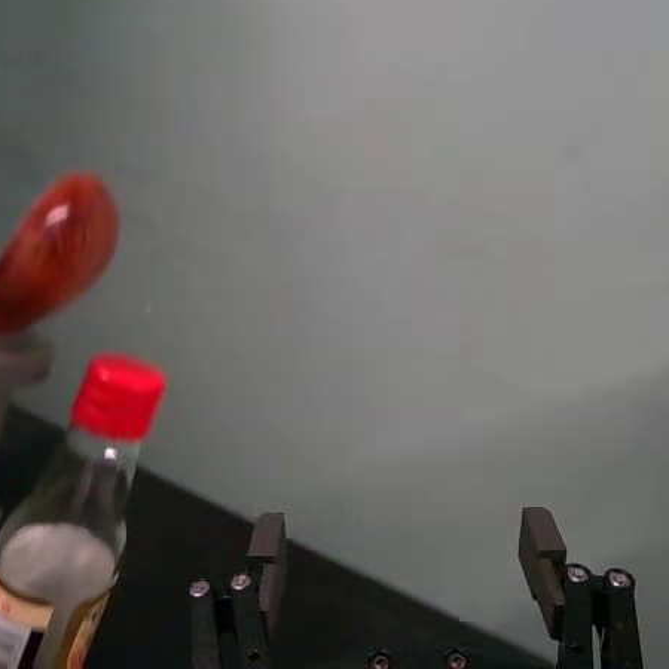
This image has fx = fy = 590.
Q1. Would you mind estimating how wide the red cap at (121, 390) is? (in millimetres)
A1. 28 millimetres

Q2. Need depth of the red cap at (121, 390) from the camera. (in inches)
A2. 8 inches

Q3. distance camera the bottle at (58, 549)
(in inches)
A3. 8 inches

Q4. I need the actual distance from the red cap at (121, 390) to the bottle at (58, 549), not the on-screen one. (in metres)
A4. 0.07 metres

